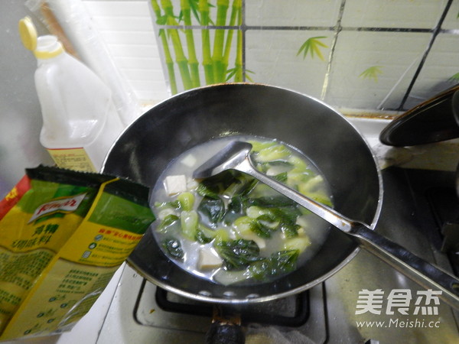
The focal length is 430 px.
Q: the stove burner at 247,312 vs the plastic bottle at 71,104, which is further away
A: The plastic bottle
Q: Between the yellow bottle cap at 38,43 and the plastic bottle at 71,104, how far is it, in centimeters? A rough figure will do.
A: Roughly 8 centimeters
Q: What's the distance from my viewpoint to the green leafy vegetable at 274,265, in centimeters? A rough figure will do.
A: Roughly 50 centimeters
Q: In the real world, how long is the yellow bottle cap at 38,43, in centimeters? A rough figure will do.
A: Roughly 6 centimeters
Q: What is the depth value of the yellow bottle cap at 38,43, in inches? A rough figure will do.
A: Roughly 20 inches
